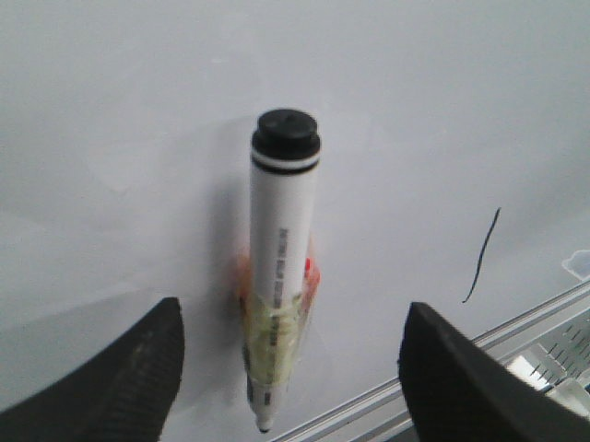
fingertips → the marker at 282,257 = 20 millimetres
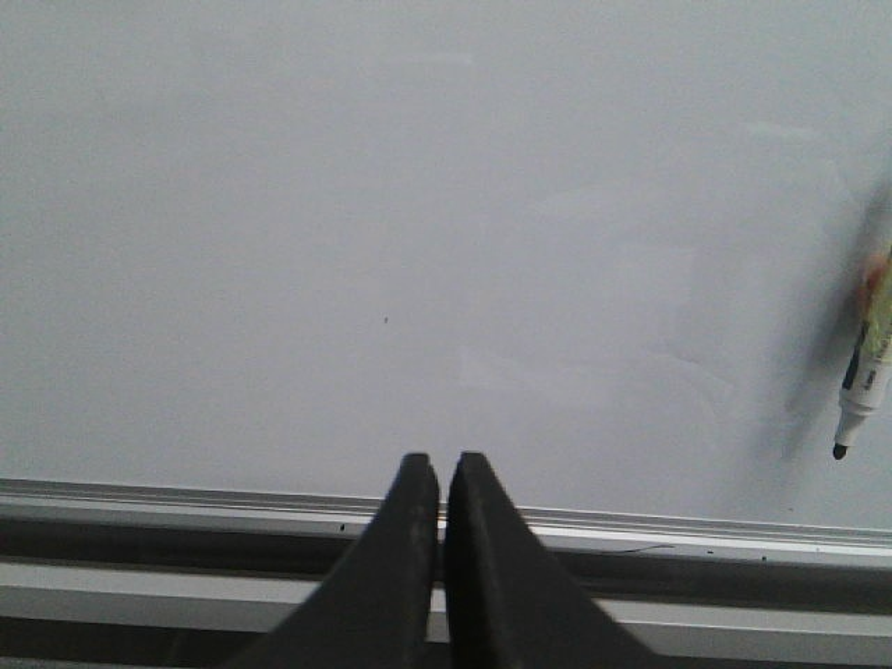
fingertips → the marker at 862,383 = 218 millimetres
